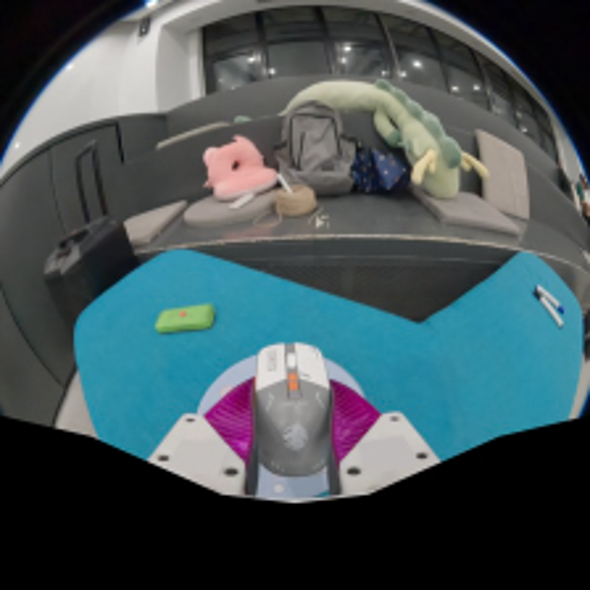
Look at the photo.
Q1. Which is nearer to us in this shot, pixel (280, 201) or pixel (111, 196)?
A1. Pixel (280, 201), by the look of it.

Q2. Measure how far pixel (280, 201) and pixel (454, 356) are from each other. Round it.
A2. It comes to 69 centimetres.

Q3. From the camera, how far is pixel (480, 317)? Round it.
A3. The depth is 31 centimetres.

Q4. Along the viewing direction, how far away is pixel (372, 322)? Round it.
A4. 35 centimetres or so.

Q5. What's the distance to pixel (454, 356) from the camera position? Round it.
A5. Pixel (454, 356) sits about 27 centimetres away.

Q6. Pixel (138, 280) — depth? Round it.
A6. Maybe 52 centimetres.

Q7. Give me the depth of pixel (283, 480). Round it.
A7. Roughly 17 centimetres.

